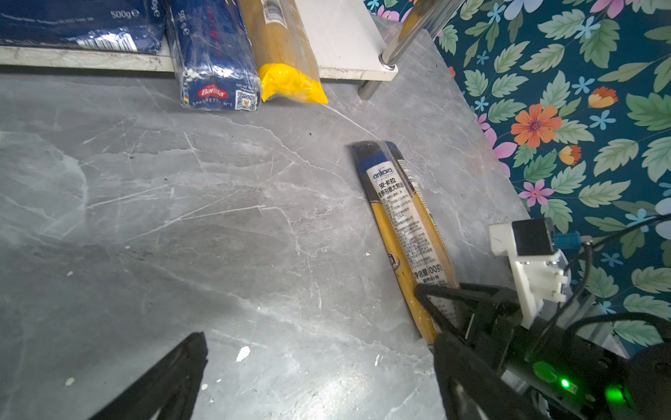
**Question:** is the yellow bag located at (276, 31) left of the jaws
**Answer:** Yes.

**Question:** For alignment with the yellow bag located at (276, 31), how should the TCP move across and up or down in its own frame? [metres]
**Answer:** 0.04 to the left, 0.13 up

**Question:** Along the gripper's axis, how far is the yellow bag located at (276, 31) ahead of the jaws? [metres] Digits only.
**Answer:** 0.22

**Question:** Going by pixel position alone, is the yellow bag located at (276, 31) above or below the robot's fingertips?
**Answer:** Above.

